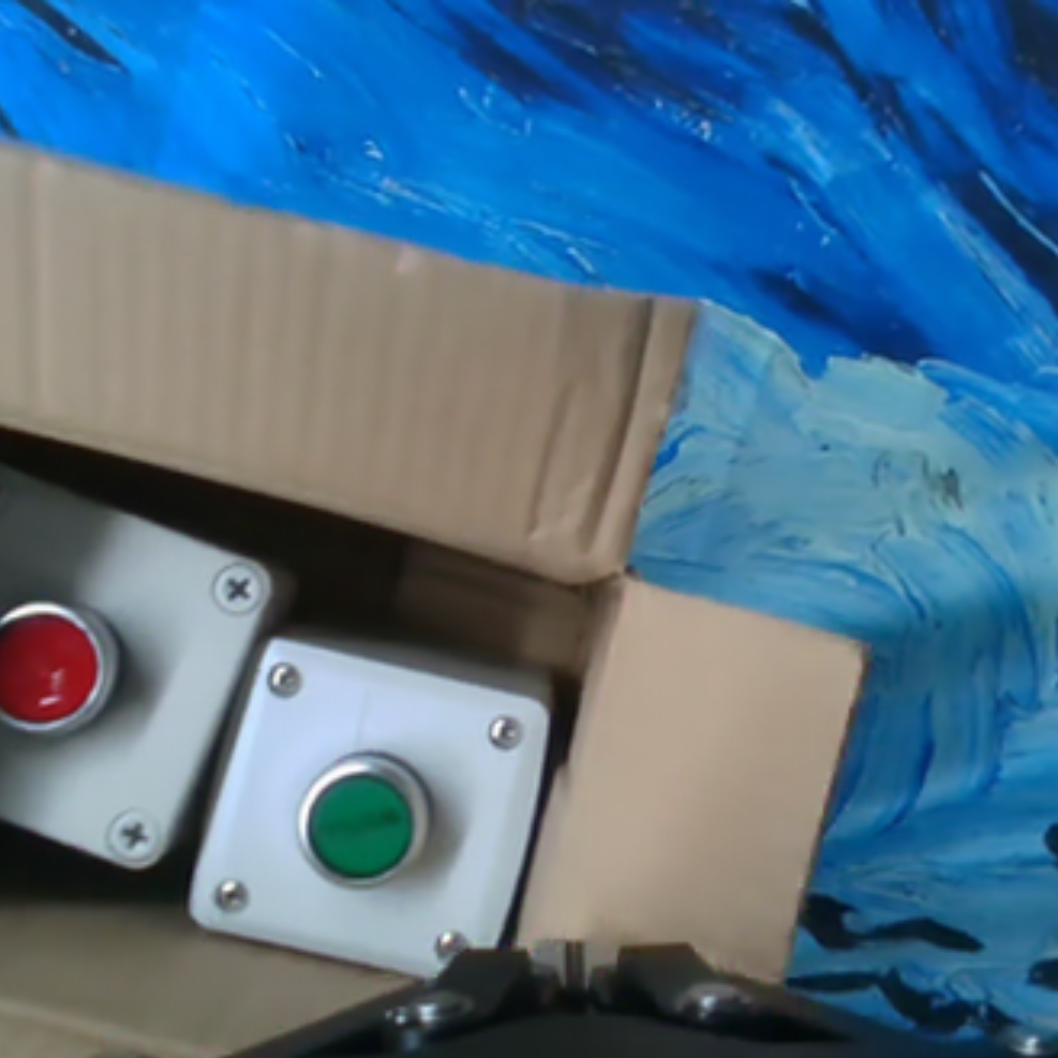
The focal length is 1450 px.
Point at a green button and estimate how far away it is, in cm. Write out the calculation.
Location: (355, 818)
Edges: (306, 854), (419, 786)
Size in the image = √((419 − 306)² + (854 − 786)²) = 132 px
Physical size ≈ 2.9 cm
Distance from the camera = focal length × physical size / size in the image = 1450 × 2.9 / 132 = 31.9 cm
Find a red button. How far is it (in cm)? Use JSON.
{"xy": [46, 670], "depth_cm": 31.5}
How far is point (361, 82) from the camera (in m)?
0.418
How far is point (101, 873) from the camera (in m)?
0.367
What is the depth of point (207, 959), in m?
0.327
